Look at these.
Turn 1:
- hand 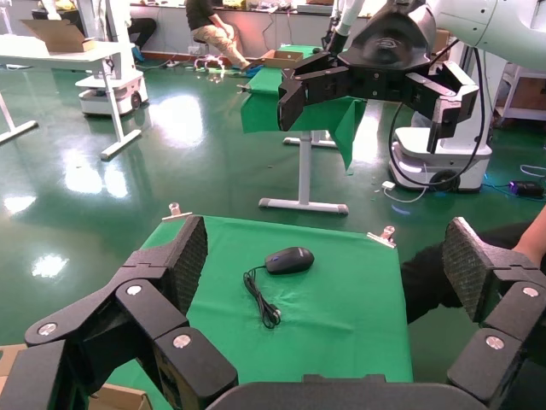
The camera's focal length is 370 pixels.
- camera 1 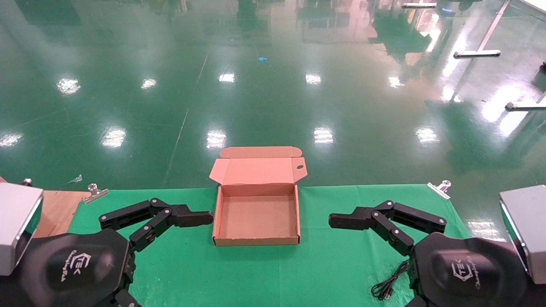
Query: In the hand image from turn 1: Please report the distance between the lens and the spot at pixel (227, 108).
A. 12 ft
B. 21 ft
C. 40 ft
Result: A. 12 ft
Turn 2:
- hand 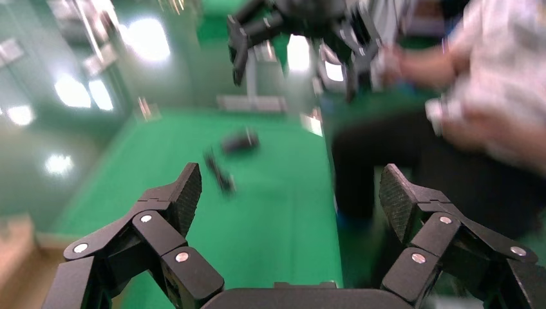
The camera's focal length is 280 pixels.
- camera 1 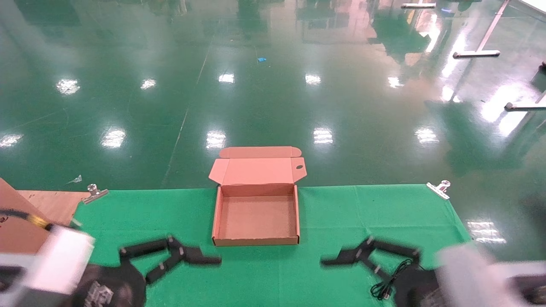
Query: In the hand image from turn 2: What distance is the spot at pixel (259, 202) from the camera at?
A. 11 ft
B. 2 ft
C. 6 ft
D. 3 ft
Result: B. 2 ft
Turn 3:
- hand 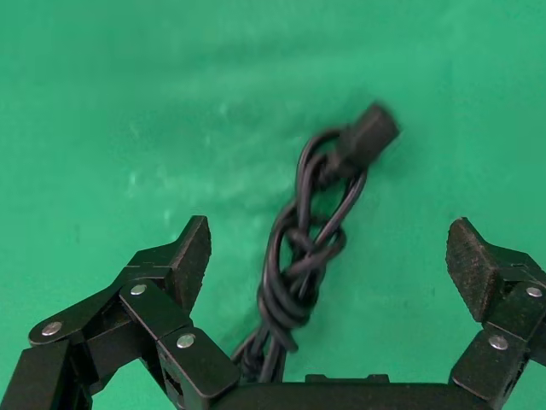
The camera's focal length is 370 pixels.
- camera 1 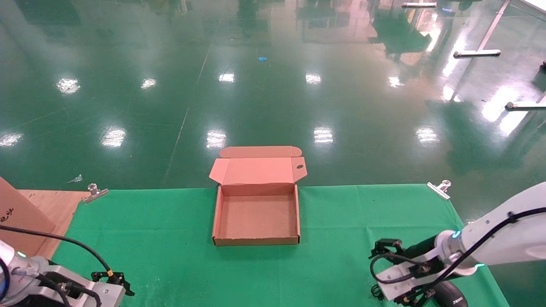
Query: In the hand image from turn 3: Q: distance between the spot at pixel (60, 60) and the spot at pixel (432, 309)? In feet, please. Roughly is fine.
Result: 1 ft
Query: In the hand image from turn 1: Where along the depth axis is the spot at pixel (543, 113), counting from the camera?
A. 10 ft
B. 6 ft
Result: A. 10 ft
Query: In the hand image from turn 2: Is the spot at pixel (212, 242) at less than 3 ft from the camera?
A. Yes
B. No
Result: A. Yes
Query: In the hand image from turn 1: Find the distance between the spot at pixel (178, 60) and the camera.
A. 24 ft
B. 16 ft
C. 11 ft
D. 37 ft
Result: B. 16 ft
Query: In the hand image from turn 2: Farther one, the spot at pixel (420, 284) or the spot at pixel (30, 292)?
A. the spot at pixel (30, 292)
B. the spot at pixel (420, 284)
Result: A. the spot at pixel (30, 292)
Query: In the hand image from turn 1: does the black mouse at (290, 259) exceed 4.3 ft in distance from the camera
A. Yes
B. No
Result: B. No
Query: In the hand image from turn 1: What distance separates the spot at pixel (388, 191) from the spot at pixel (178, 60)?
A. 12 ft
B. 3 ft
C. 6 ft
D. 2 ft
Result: A. 12 ft
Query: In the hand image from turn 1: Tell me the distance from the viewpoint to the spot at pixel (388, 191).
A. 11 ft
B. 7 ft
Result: B. 7 ft
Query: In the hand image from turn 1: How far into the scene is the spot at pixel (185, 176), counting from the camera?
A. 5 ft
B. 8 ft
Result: B. 8 ft
